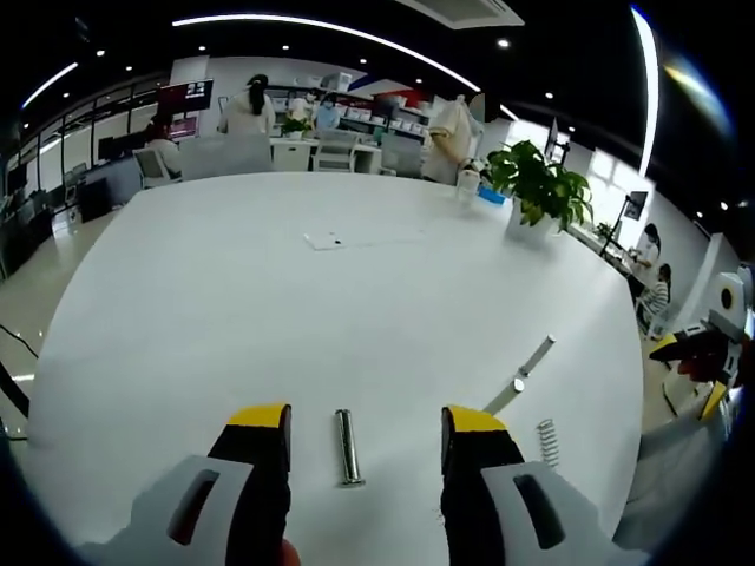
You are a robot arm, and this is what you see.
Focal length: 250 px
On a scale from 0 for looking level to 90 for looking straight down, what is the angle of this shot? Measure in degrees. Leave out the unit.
33
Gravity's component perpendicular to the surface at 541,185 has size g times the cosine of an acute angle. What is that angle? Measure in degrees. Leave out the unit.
89
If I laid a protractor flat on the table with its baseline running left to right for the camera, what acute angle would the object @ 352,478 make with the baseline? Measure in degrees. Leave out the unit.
79
